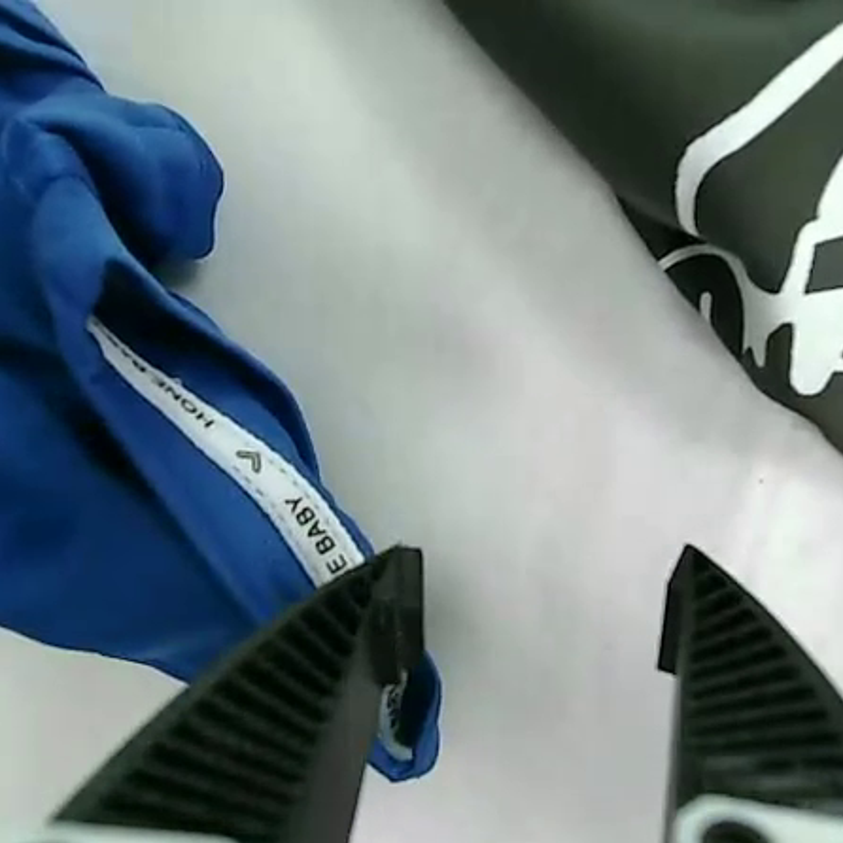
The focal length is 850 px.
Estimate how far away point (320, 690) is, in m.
0.103
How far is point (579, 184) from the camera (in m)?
0.171
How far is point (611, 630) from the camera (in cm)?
18.4
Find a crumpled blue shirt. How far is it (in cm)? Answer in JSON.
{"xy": [29, 397], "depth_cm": 16.7}
